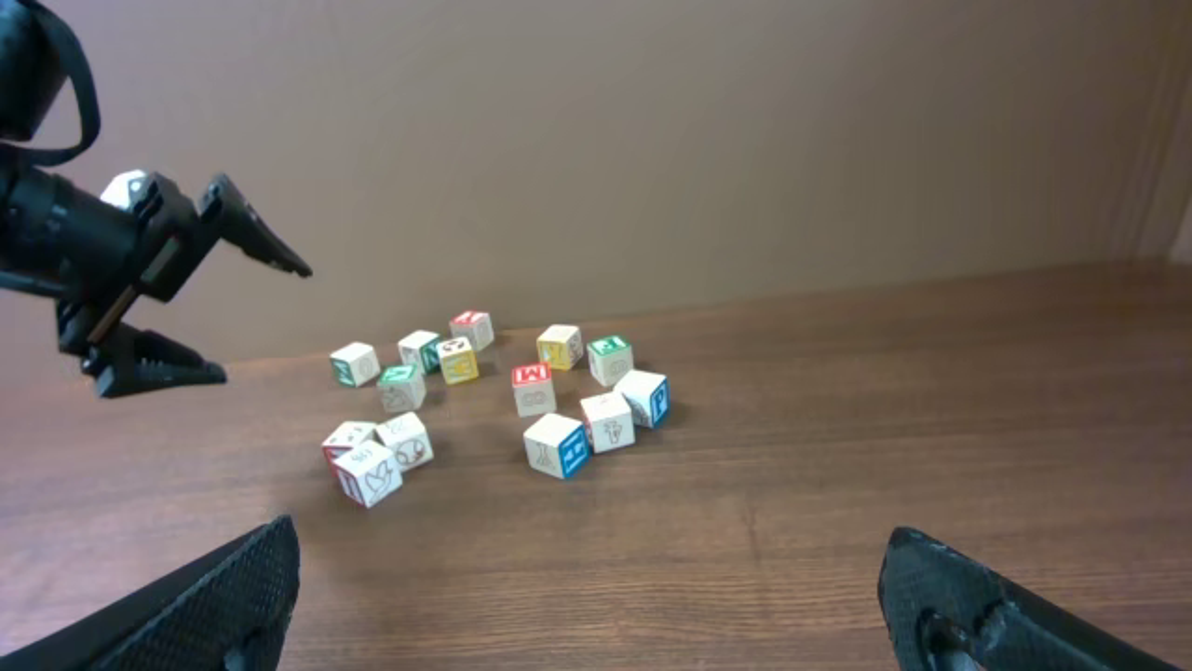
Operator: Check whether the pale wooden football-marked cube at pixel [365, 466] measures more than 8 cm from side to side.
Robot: no
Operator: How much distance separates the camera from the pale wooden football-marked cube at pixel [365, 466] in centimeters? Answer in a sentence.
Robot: The camera is 40.4 cm from the pale wooden football-marked cube at pixel [365, 466].
